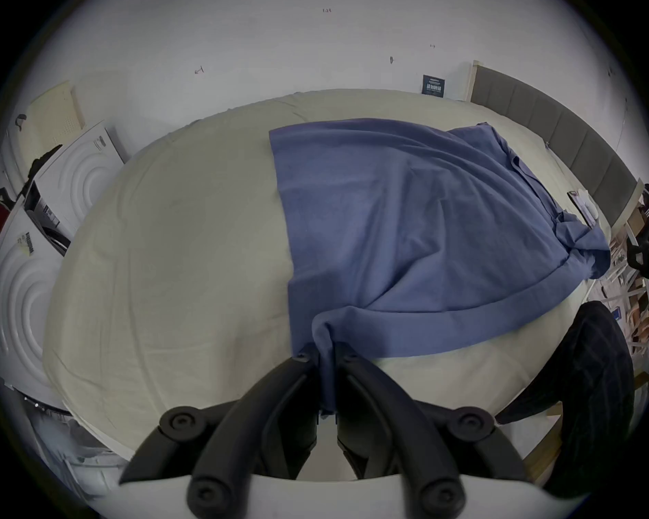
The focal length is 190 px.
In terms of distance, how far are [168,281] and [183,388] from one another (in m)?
0.114

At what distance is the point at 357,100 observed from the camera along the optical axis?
1.618 ft

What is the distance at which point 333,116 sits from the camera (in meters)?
0.380

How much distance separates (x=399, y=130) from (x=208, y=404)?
429mm

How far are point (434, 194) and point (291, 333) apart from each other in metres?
0.211

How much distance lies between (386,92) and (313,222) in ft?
2.984

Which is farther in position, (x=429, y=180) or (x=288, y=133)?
(x=288, y=133)

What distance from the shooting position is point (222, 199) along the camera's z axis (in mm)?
228

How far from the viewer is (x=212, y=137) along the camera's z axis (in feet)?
1.282

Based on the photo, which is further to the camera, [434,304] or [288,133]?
[288,133]

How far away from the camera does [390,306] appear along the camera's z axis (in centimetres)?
13.6

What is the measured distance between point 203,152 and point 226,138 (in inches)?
2.71

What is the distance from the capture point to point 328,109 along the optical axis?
1.384 ft

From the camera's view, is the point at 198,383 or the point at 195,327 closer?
the point at 198,383

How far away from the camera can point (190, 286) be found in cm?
16.5

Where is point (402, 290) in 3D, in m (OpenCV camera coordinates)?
(0.060, 0.024, 0.141)

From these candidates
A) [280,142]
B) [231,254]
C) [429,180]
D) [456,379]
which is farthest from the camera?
[280,142]

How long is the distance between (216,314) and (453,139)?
0.426m

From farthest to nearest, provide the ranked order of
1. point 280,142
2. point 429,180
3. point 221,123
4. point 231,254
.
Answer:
1. point 221,123
2. point 280,142
3. point 429,180
4. point 231,254

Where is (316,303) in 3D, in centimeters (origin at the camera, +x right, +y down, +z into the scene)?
(-0.6, 3.3, 14.3)

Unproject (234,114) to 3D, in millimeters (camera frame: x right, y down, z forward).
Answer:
(-332, -534, 536)

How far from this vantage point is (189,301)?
156mm

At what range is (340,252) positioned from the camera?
6.51 inches
